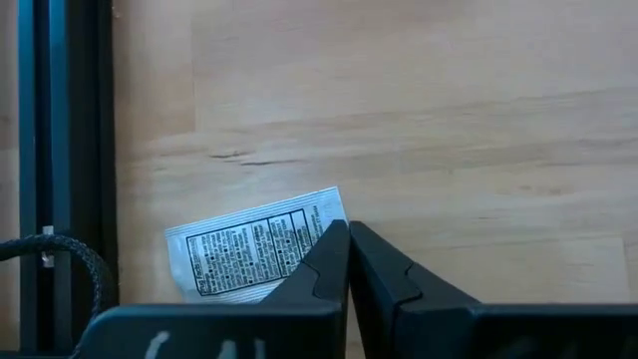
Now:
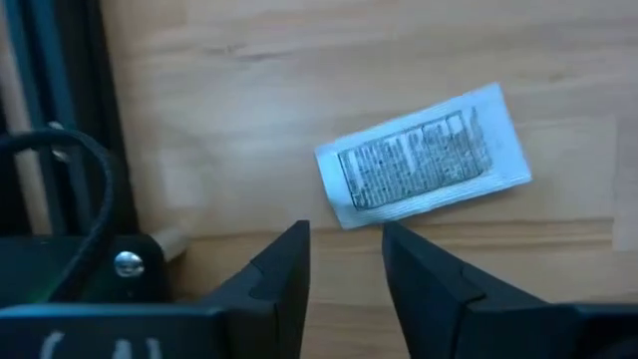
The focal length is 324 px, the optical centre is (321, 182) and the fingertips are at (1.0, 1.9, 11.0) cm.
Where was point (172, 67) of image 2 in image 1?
[176, 168]
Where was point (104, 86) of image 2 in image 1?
[105, 186]
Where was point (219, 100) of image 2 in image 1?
[220, 204]
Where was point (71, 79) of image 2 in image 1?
[73, 182]
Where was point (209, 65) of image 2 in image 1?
[213, 169]
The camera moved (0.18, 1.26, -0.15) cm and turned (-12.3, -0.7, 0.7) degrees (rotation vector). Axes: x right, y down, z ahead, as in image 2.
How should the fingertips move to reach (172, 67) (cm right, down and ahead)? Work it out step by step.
Match in image 1: (176, 168)
Lens distortion: small
Corrected for the turn = (176, 168) rotated by (12.3, 0.7, -0.7) degrees = (176, 99)
Disparity in y = 99 − 67 = 32 px
Pixels from centre = 99 − 182 = -83 px
Depth = (focal length × move down − pixels from centre × move ahead) / disparity = (324 × 1.26 − (-83) × (-0.15)) / 32 = (408.24 − 12.45) / 32 = 395.79 / 32 = 12.4 cm
Right of the camera = (x − centre x) × depth / focal length = (172 − 321) × 12.4 / 324 = -5.7 cm
Down from the camera = (y − centre y) × depth / focal length = (67 − 182) × 12.4 / 324 = -4.4 cm
From the fingertips = (right, down, depth) − fingertips = (-5.7, -4.4, 12.4) − (1.0, 1.9, 11.0) = (-6.7, -6.3, 1.4) cm
Between the fingers? no
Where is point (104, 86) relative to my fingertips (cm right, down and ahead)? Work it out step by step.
Match in image 1: (105, 186)
Lens distortion: small
Corrected for the turn = (105, 186) rotated by (12.3, 0.7, -0.7) degrees = (106, 118)
Disparity in y = 118 − 86 = 32 px
Pixels from centre = 118 − 182 = -64 px
Depth = (focal length × move down − pixels from centre × move ahead) / disparity = (324 × 1.26 − (-64) × (-0.15)) / 32 = (408.24 − 9.6) / 32 = 398.64 / 32 = 12.5 cm
Right of the camera = (x − centre x) × depth / focal length = (104 − 321) × 12.5 / 324 = -8.4 cm
Down from the camera = (y − centre y) × depth / focal length = (86 − 182) × 12.5 / 324 = -3.7 cm
From the fingertips = (right, down, depth) − fingertips = (-8.4, -3.7, 12.5) − (1.0, 1.9, 11.0) = (-9.4, -5.6, 1.5) cm
Between the fingers? no
